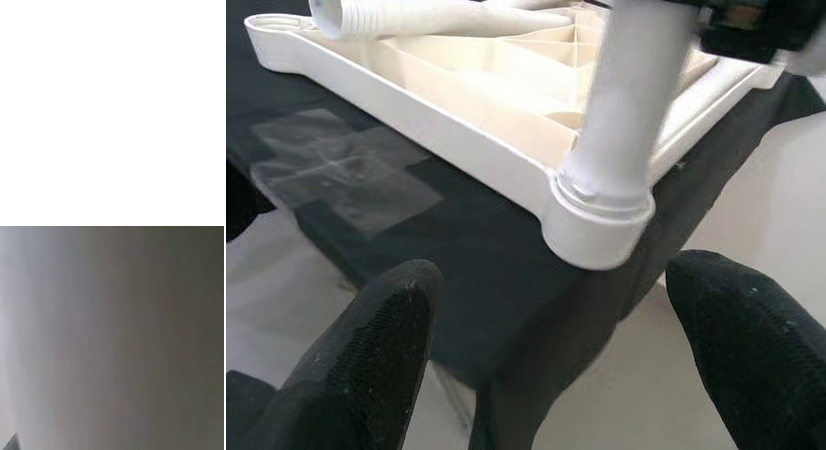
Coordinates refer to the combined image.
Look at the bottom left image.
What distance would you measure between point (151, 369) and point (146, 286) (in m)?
0.013

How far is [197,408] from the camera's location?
0.055 meters

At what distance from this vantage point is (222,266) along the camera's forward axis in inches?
2.00

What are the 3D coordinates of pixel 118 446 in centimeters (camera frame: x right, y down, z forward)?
(0.1, 1.9, 5.9)

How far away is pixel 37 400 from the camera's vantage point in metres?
0.063

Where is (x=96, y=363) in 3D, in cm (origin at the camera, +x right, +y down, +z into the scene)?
(-0.2, 0.4, 5.6)

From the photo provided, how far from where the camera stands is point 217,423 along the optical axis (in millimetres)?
55

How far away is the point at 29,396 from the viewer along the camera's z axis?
6.4 centimetres

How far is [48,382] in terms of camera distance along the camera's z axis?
6.0 centimetres

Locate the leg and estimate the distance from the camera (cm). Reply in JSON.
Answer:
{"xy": [177, 352], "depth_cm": 5.3}

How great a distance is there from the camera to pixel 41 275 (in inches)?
2.20

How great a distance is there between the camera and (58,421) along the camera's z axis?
61mm

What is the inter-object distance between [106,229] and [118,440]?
3.4 cm

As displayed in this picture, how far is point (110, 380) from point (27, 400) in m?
0.019

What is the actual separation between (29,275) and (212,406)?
0.037 meters
